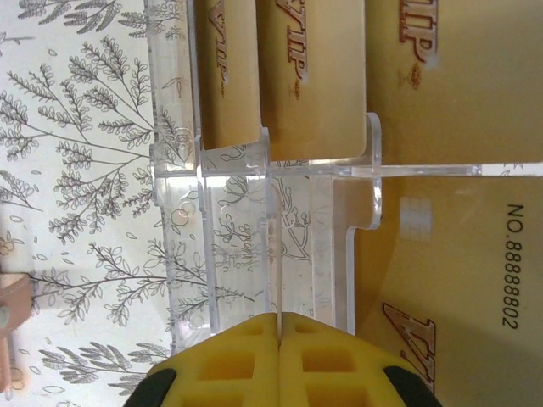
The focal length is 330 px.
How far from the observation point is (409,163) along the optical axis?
8.0 centimetres

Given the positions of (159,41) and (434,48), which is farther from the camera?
(159,41)

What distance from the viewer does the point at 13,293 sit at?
16.2 cm

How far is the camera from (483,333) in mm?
69

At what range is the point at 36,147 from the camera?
0.167 metres

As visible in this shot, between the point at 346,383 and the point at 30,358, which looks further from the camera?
the point at 30,358

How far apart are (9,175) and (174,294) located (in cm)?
10.5

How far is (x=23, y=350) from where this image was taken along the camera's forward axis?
181 millimetres

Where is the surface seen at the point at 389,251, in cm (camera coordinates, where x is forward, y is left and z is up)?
(8.7, -3.1, -1.3)

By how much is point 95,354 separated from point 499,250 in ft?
0.651

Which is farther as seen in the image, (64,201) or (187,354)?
(64,201)

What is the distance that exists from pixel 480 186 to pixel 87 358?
0.205 m

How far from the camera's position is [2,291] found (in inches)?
6.18

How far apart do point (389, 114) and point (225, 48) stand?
59 mm

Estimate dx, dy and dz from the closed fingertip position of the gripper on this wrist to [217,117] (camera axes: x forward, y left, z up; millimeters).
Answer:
(25, 21, 66)

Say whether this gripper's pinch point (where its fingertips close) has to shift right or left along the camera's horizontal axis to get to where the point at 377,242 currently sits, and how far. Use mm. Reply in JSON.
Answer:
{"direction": "right", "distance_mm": 27}

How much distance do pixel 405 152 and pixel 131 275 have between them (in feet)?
0.500

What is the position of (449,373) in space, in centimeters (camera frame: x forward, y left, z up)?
(7.6, -4.1, -4.0)

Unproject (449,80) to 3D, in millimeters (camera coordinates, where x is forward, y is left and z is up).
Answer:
(71, -38, 27)

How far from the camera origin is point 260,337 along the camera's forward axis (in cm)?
7.5

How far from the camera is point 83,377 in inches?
7.19

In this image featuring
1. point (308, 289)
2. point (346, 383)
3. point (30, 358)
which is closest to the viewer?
point (346, 383)

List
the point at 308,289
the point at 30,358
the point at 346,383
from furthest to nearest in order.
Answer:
the point at 30,358, the point at 308,289, the point at 346,383

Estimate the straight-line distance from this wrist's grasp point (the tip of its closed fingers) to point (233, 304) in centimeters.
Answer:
8.8

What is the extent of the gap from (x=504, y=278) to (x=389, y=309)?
0.032 m

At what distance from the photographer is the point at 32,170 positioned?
0.554 ft

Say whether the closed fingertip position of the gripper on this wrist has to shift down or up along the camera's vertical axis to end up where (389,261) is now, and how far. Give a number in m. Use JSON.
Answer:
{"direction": "up", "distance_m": 0.020}
